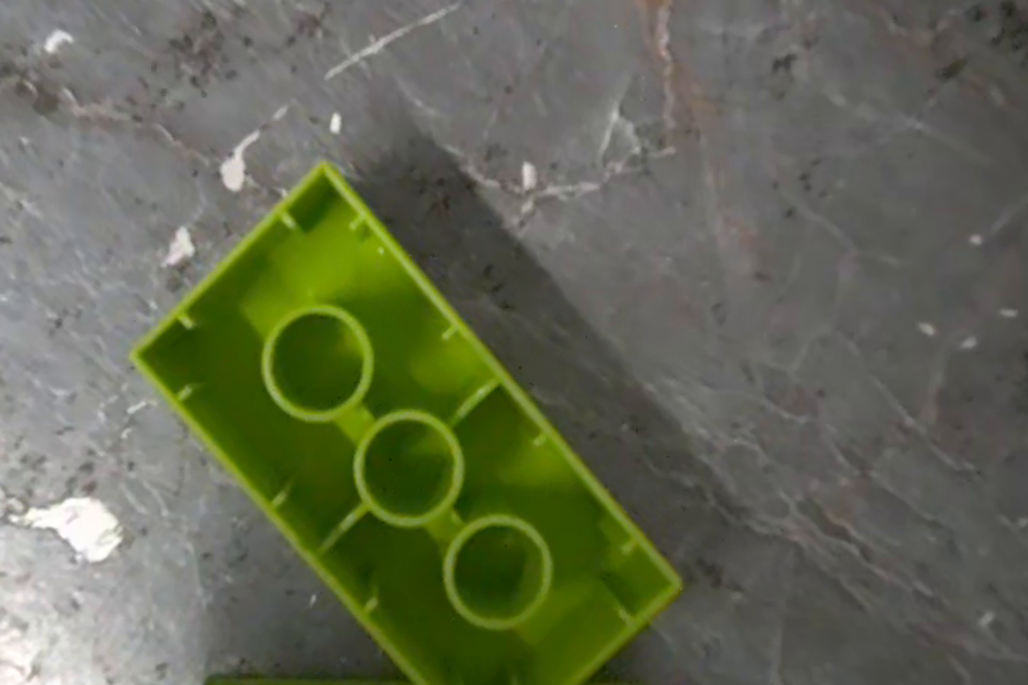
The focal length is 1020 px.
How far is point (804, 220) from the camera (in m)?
0.143
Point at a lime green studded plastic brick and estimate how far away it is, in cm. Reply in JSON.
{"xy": [314, 357], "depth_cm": 12.5}
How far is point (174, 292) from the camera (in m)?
0.141
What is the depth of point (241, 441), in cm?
12.4
